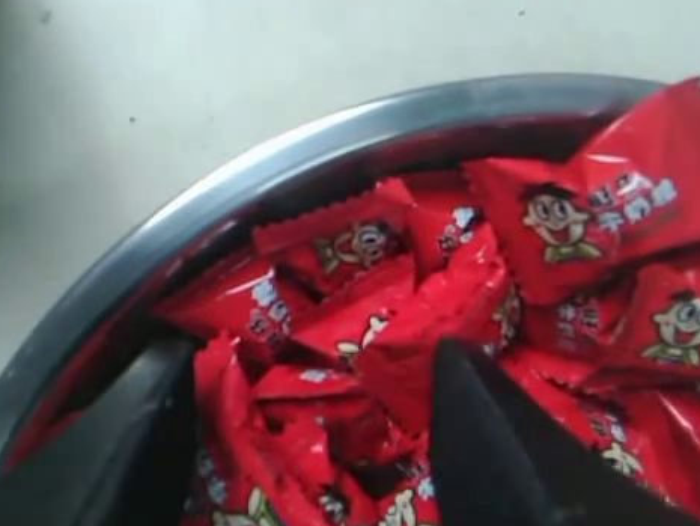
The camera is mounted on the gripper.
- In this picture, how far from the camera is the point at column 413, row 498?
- The distance from the camera to the point at column 413, row 498 is 13.7 centimetres.
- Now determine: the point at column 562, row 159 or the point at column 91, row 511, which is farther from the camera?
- Comparing the point at column 562, row 159 with the point at column 91, row 511, the object at greater depth is the point at column 562, row 159.
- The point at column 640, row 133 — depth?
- Measured from the camera, the point at column 640, row 133 is 12.6 centimetres away.
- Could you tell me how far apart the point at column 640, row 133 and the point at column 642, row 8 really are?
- Going straight from the point at column 640, row 133 to the point at column 642, row 8 covers 6.2 centimetres.
